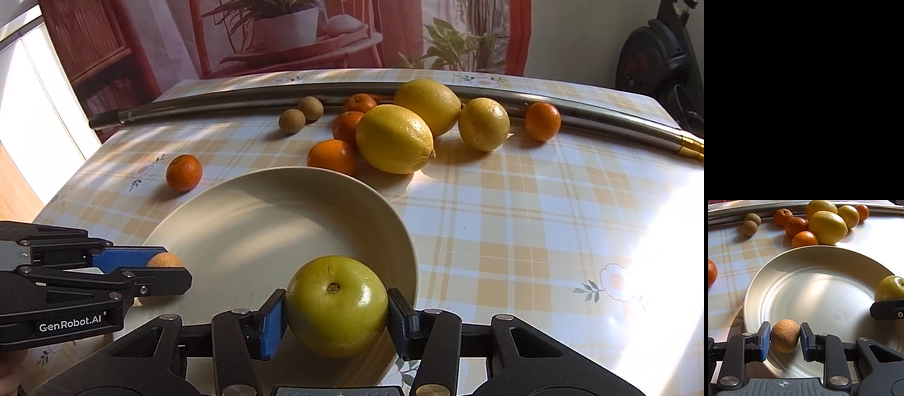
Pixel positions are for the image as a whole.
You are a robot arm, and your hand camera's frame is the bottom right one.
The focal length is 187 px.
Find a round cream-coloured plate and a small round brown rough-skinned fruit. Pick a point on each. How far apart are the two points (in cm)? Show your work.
Round cream-coloured plate: at (812, 268), depth ~ 23.9 cm
Small round brown rough-skinned fruit: at (784, 335), depth ~ 13.7 cm
Gap in the image plane ~ 6.9 cm
Depth gap = 23.9 - 13.7 = 10.2 cm
Total distance = sqrt(gap in the image plane**2 + depth gap**2) = sqrt(6.9**2 + 10.2**2) = 12.3 cm
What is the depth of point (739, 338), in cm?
9.9
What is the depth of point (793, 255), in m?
0.231
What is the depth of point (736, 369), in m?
0.068
